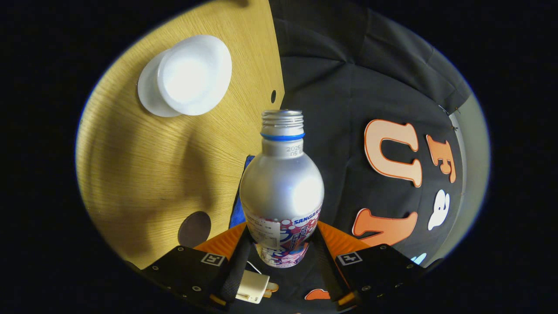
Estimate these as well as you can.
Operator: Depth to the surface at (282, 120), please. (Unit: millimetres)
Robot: 73
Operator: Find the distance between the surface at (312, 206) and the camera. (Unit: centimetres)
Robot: 8.1
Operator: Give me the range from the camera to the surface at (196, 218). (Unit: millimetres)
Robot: 150
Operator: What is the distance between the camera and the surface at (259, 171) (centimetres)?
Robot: 8.0
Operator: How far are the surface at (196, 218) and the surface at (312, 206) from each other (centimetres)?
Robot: 16.1
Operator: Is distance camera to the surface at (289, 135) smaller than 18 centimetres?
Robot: Yes.
